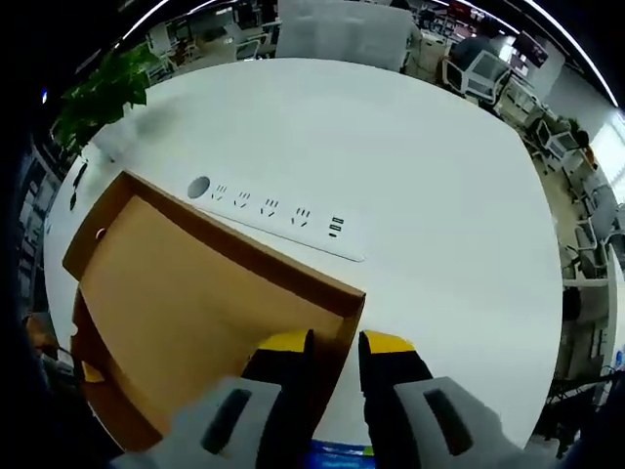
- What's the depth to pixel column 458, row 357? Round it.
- Maybe 7 in.
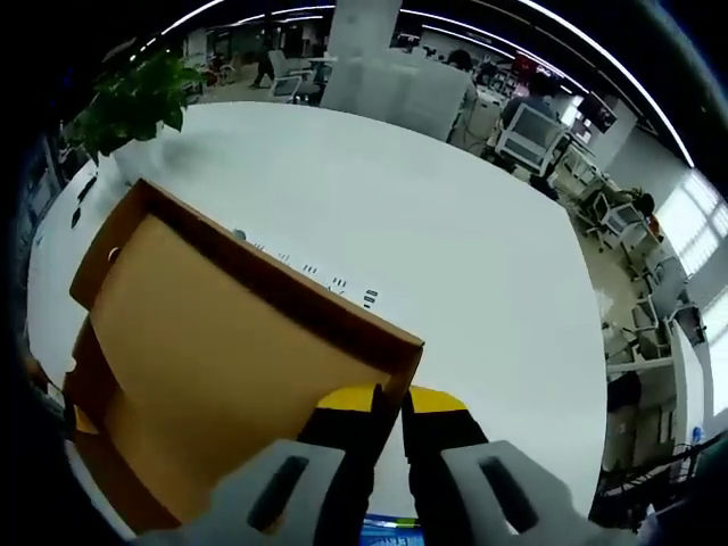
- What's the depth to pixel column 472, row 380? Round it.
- Maybe 10 in.
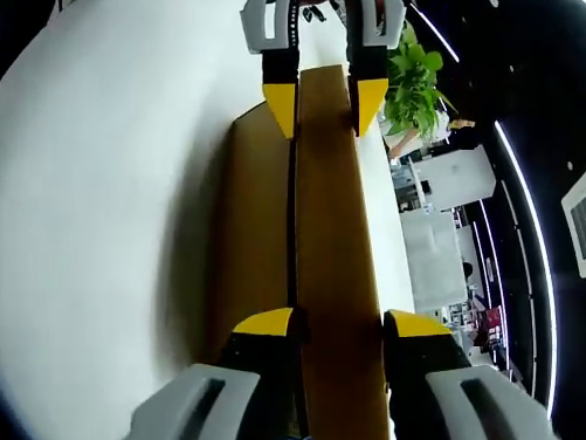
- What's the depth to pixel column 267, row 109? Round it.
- Maybe 9 in.
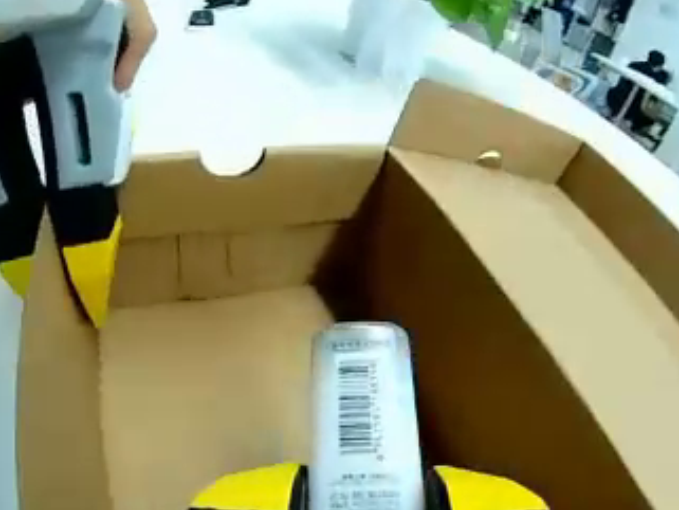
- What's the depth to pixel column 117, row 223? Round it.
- Maybe 7 in.
